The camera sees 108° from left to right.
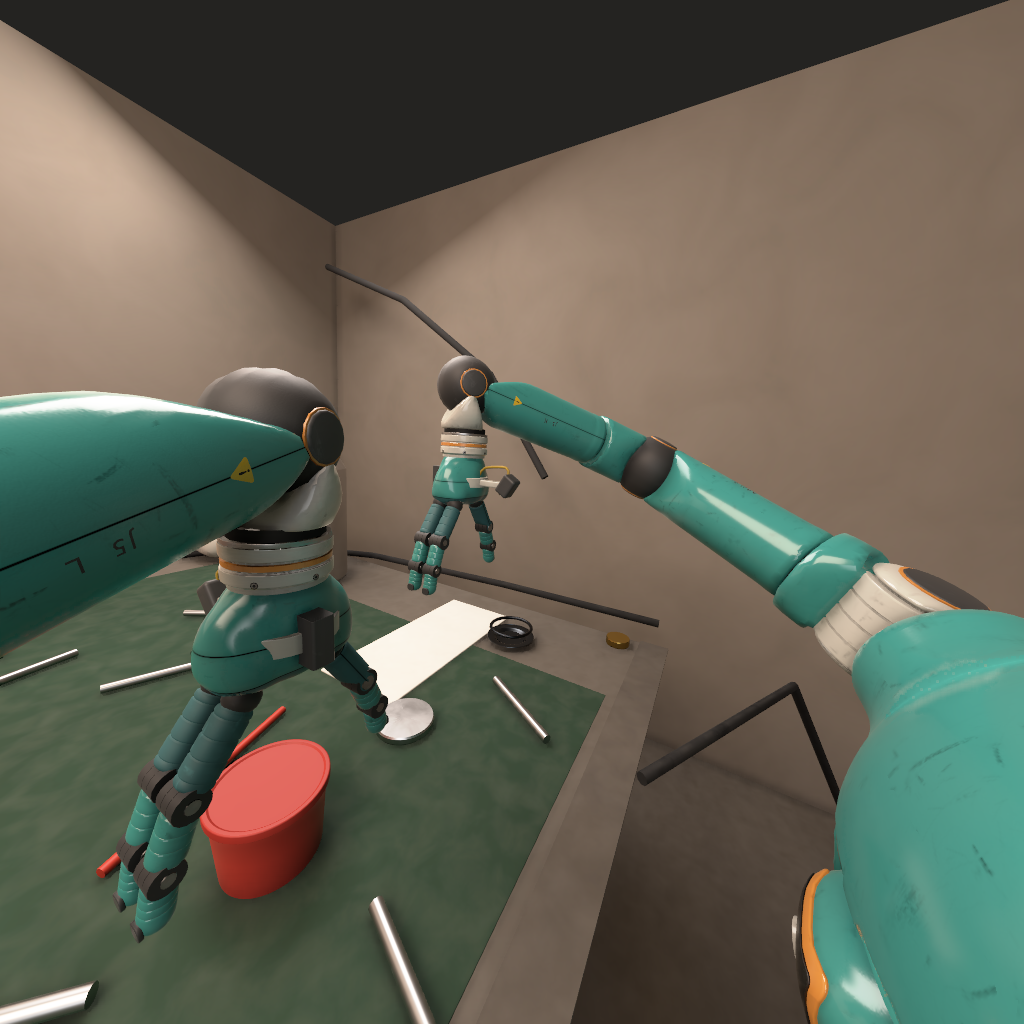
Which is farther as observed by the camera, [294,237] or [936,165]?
[294,237]

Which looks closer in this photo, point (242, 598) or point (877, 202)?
point (242, 598)

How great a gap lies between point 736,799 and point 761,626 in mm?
637

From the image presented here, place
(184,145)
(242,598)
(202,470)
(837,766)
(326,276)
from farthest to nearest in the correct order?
(326,276)
(184,145)
(837,766)
(242,598)
(202,470)

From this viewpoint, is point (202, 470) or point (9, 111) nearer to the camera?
point (202, 470)

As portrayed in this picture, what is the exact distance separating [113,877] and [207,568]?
1.10 m

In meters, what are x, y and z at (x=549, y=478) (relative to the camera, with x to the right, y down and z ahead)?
(0.171, -0.153, 1.690)

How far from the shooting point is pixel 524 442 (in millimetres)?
1470

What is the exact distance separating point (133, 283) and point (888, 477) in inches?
110.61

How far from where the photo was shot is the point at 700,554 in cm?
142.5

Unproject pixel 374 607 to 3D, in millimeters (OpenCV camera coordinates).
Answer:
(-403, 280, 1084)

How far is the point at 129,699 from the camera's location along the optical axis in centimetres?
65.8

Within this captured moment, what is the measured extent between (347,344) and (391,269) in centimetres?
50.7

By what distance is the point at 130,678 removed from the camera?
2.262 feet

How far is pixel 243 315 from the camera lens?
1.81 m

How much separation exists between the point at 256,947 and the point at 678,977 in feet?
3.52

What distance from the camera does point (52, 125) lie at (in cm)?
125.5

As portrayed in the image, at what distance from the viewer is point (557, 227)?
153.8cm

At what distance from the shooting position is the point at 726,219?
126.2 centimetres

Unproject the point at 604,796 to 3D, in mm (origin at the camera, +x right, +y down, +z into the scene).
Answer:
(134, 412, 535)

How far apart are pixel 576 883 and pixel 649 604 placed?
1223 millimetres

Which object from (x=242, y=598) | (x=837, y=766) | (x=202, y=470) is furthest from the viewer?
(x=837, y=766)

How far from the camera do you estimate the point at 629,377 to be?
1472 mm
